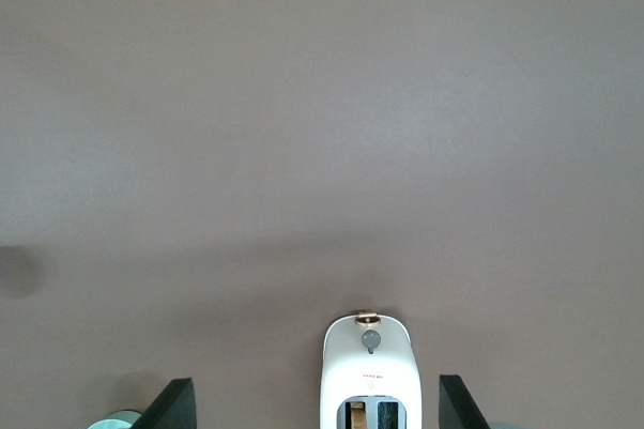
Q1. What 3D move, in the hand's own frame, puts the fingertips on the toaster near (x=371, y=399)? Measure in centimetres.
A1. Right: 5.0 cm, down: 21.0 cm, forward: 37.1 cm.

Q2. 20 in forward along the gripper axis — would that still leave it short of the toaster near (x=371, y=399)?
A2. No.

